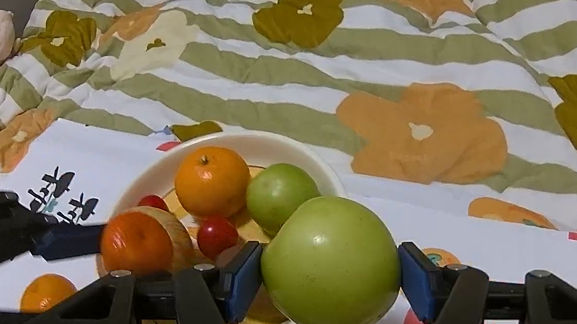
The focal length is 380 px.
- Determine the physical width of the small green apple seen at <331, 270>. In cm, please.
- 4.6 cm
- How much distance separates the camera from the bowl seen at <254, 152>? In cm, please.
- 32.9 cm
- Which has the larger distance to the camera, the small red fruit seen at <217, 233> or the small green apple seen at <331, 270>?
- the small red fruit
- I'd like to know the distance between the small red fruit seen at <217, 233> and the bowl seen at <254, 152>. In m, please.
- 0.093 m
